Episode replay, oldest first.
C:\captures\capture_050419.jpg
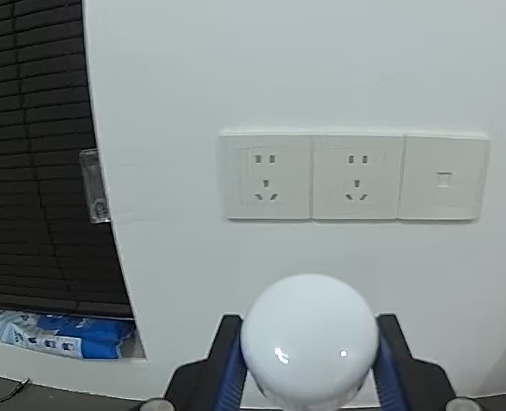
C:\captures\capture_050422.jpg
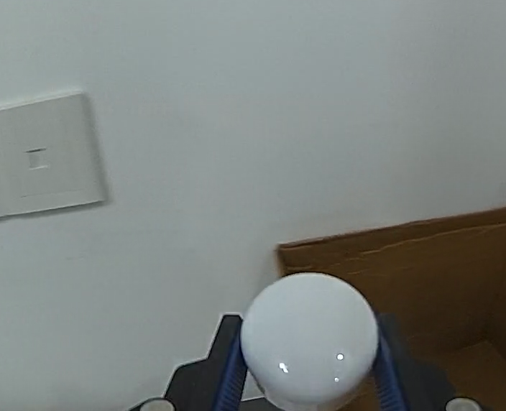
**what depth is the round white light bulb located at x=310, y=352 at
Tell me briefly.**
4.1 inches, roughly.

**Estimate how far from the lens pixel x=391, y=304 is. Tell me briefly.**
The depth is 16.4 inches.

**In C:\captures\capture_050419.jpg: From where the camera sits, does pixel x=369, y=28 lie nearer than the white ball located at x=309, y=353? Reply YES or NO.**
NO

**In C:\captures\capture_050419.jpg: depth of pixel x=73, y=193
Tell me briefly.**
Pixel x=73, y=193 sits about 19.1 inches away.

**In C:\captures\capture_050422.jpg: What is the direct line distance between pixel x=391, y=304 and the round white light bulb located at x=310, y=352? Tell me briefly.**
I get 13.5 inches.

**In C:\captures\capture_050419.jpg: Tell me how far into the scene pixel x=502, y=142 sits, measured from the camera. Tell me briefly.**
14.4 inches or so.

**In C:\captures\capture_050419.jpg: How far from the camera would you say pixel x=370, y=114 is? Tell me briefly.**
Approximately 14.6 inches.

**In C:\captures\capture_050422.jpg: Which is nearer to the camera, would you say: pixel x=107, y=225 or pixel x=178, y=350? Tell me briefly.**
That's pixel x=107, y=225.

